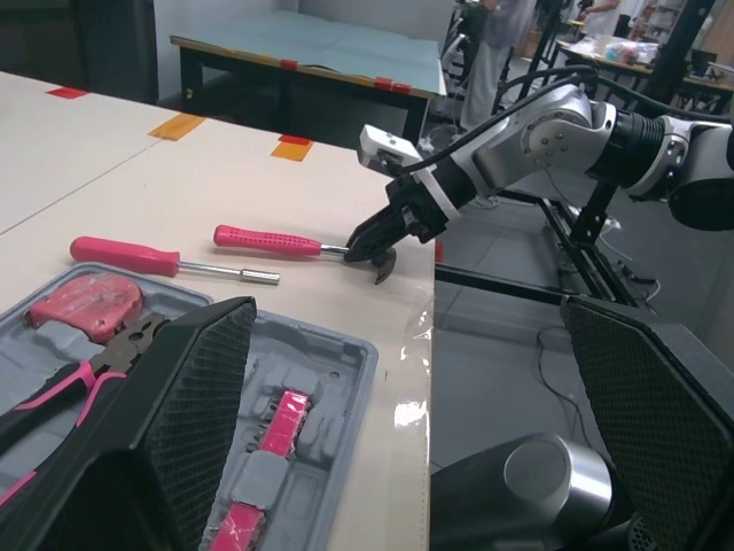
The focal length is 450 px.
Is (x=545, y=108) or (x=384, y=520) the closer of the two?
(x=384, y=520)

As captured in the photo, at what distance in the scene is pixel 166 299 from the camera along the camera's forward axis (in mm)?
337

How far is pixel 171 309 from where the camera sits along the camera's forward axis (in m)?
0.34

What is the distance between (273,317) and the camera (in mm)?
332

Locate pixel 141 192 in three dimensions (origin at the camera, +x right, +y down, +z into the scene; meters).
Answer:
(-0.246, -0.089, 0.489)

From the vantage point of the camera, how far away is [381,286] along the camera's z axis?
0.42 metres

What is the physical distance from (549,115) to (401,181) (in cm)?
12.8

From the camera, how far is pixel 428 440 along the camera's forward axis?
0.28m

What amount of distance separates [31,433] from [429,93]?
1156 millimetres

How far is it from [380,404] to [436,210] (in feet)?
0.59

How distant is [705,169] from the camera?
1.061 feet

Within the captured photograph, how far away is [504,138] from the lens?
0.37 meters

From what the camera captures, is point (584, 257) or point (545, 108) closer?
point (545, 108)

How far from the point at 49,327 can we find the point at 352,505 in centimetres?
22.3

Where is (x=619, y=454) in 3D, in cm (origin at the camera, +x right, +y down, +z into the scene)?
(4.5, 3.2, 7.9)

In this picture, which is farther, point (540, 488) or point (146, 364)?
point (540, 488)

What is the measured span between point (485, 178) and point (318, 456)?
26.7cm

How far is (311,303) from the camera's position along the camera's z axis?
381 mm

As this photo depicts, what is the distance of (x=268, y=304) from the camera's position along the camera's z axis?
0.37 metres

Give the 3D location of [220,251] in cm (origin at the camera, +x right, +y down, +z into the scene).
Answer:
(-13.7, -2.1, 42.1)

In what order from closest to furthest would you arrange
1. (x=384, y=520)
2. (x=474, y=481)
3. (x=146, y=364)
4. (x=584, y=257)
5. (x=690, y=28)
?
(x=146, y=364) < (x=384, y=520) < (x=474, y=481) < (x=690, y=28) < (x=584, y=257)

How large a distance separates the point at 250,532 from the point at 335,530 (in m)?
0.04

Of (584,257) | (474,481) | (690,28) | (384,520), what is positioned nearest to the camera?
(384,520)
